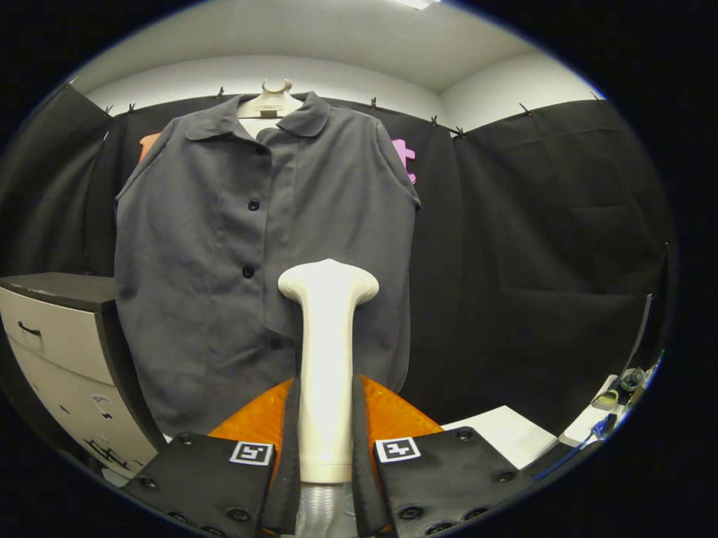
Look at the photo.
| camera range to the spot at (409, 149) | 43 inches |
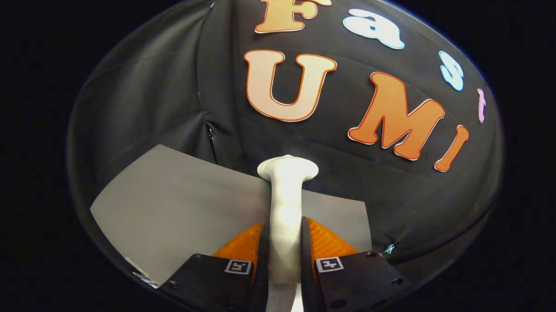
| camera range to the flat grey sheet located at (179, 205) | 8 inches |
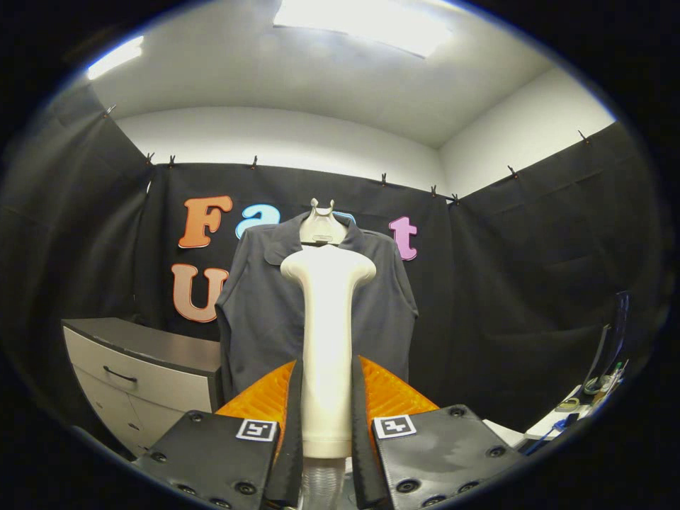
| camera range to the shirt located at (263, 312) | 18 inches |
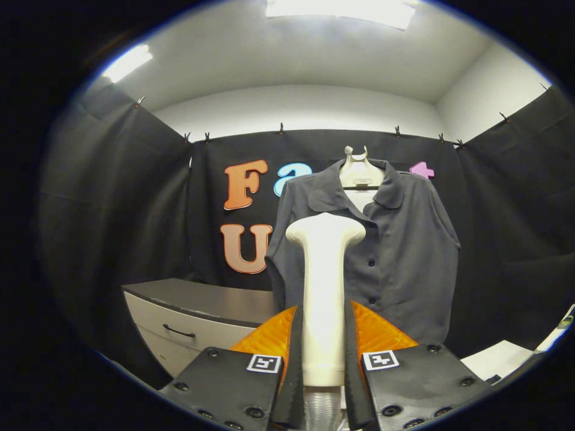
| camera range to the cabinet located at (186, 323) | 15 inches |
